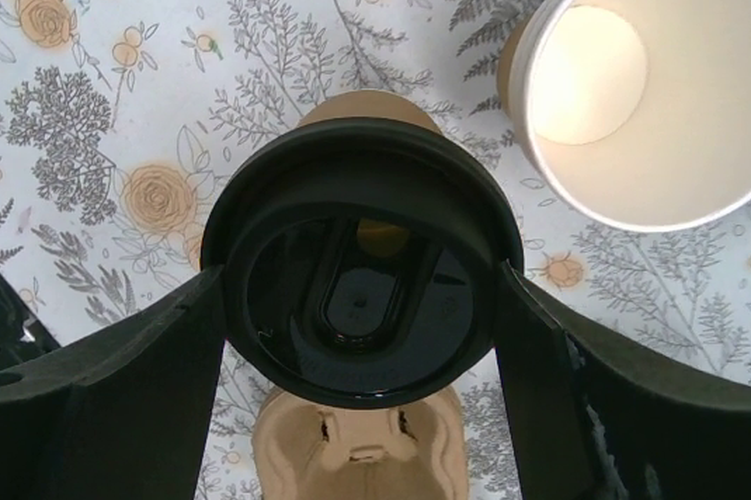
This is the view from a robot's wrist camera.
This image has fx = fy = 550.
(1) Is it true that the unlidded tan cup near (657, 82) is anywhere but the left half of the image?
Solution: Yes
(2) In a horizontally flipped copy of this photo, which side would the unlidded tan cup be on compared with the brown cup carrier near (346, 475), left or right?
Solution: Left
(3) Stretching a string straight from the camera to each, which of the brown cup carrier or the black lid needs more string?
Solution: The brown cup carrier
